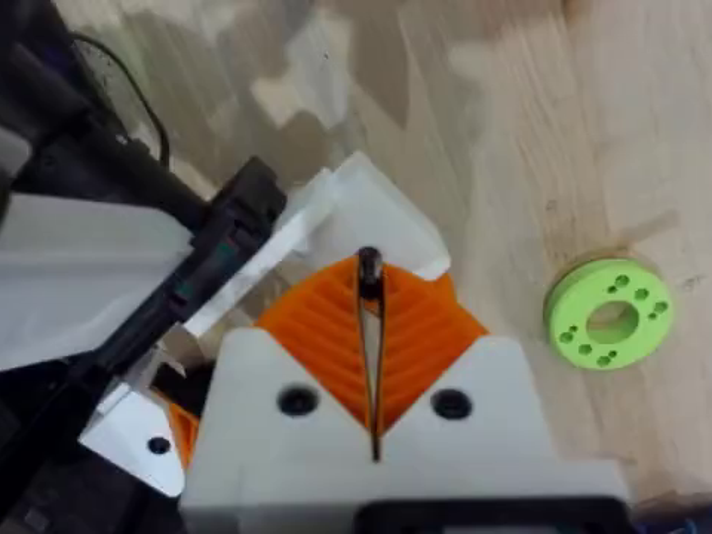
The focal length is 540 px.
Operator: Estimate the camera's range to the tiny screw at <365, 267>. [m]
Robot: Depth: 0.190 meters.
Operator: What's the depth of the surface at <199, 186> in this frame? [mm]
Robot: 380 millimeters, roughly.
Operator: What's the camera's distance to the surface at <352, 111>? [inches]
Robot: 13.9 inches from the camera.
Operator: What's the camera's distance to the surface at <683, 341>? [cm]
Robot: I'd estimate 42.1 centimeters.
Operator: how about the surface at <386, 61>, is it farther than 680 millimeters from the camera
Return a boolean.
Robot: false
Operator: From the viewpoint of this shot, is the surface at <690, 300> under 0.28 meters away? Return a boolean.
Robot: false
